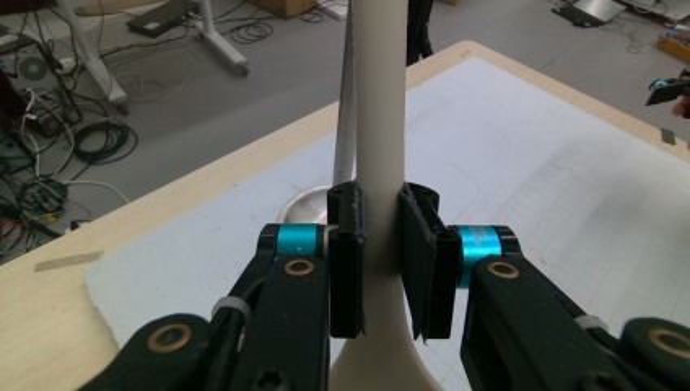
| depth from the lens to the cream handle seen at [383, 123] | 9 cm |
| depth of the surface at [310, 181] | 49 cm |
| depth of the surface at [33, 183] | 119 cm |
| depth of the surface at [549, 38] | 232 cm |
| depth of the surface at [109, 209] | 120 cm |
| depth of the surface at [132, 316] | 35 cm |
